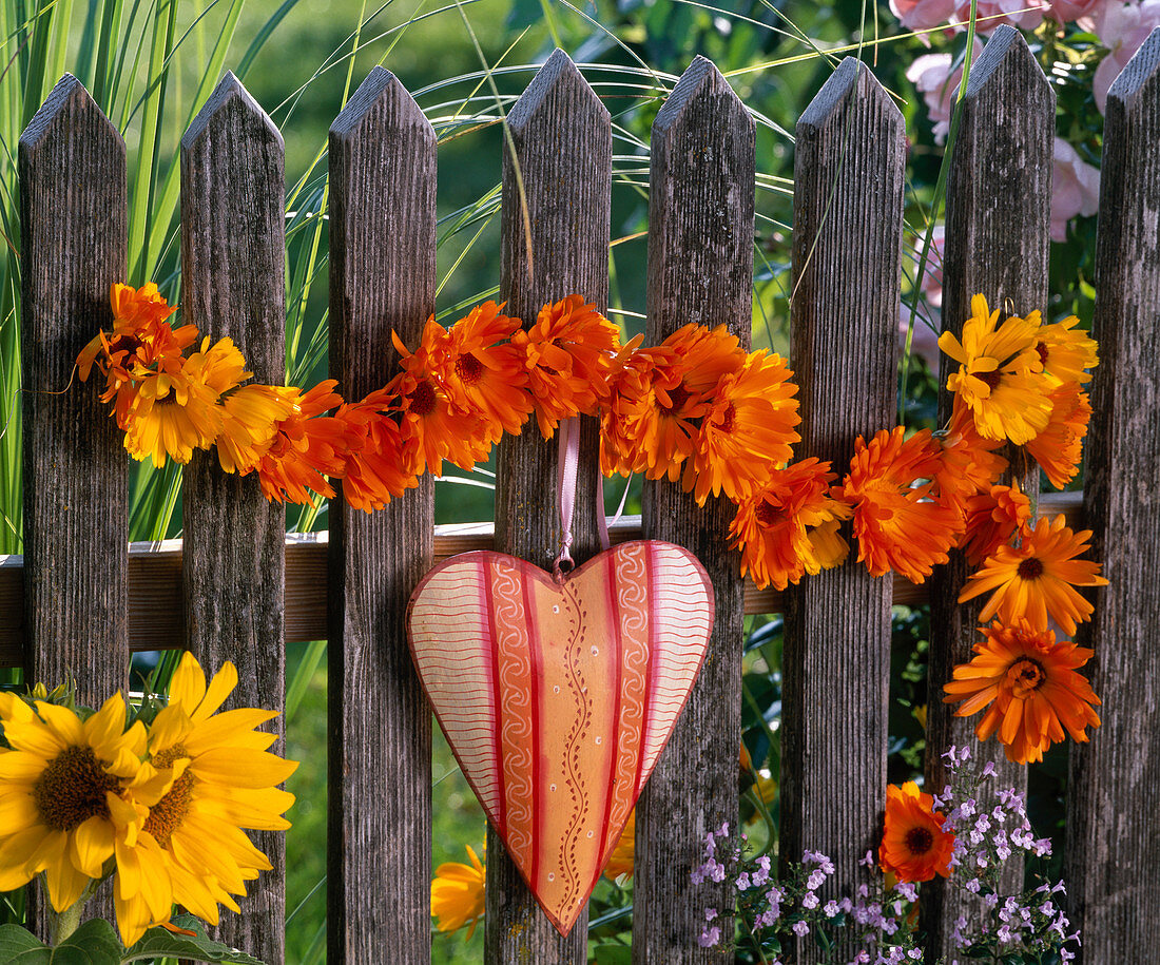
* **gripper opening for the painted wooden heart (cm):** 12
* **breadth of the orange calendula flower at (x=1025, y=689) (cm):** 8
